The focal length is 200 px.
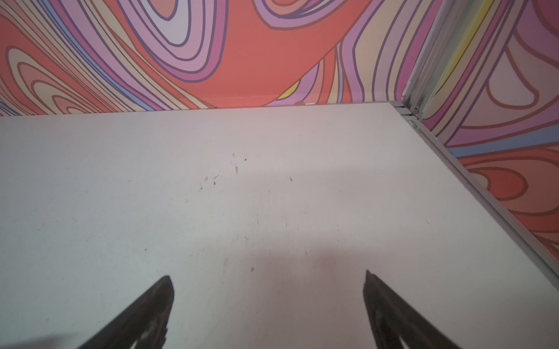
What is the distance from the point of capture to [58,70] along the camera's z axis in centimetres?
37.0

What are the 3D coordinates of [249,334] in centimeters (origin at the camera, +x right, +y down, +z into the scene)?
(-1.7, 11.4, 14.9)

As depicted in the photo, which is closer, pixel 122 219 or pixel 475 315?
pixel 475 315

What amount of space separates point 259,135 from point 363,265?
0.747ft

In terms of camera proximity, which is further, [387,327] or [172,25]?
[172,25]

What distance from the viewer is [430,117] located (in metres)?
0.357

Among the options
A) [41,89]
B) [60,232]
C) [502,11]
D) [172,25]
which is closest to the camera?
[60,232]

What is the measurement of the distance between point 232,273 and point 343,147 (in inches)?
9.15

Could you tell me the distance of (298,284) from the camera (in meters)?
0.172

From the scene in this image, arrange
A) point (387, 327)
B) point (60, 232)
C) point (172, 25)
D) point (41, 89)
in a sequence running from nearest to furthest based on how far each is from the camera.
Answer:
1. point (387, 327)
2. point (60, 232)
3. point (172, 25)
4. point (41, 89)

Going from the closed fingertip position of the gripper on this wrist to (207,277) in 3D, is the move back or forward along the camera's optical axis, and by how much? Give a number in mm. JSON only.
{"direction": "forward", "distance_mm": 81}

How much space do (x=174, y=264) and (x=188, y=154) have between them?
0.518 feet

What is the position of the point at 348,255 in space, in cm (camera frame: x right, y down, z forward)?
(7.5, 7.3, 18.9)

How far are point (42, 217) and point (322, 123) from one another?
39.8cm

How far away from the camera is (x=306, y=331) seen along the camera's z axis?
15.0 cm

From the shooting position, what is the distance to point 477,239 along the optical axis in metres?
0.200

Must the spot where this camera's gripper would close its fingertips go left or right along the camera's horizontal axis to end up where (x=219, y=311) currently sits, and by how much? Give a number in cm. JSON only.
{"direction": "left", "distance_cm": 4.2}

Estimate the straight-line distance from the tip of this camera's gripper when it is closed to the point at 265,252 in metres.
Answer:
0.099

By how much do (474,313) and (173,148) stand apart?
0.376 meters

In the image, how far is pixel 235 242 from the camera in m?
0.199

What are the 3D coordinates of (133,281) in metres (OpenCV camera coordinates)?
(-0.121, 0.088, 0.172)

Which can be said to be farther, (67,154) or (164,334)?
(67,154)

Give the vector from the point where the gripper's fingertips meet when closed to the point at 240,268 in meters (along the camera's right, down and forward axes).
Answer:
(-0.029, 0.031, 0.086)

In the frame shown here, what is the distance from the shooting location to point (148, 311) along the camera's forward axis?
7.5 cm

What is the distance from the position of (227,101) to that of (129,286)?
343 mm

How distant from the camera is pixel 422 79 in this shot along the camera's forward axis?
1.220 ft

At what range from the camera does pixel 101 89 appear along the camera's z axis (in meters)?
0.394
